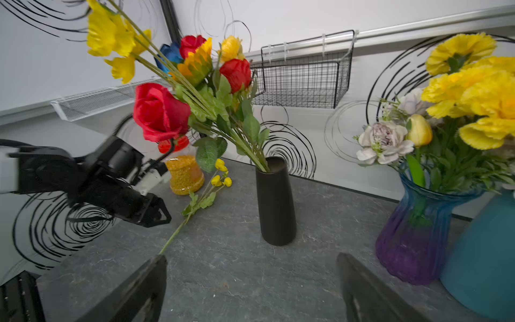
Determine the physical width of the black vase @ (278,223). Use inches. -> 3.2
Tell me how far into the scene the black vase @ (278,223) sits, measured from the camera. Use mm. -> 422
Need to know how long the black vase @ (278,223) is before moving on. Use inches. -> 8.4
